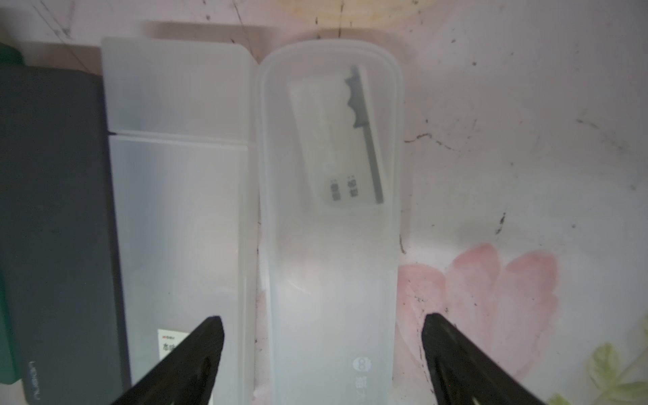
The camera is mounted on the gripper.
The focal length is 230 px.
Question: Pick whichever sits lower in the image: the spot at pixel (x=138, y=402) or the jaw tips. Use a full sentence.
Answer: The spot at pixel (x=138, y=402) is lower in the image.

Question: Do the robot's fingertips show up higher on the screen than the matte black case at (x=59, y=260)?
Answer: No.

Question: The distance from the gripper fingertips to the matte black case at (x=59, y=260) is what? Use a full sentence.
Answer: Distance from the claw tips to the matte black case at (x=59, y=260) is estimated at 15.7cm.

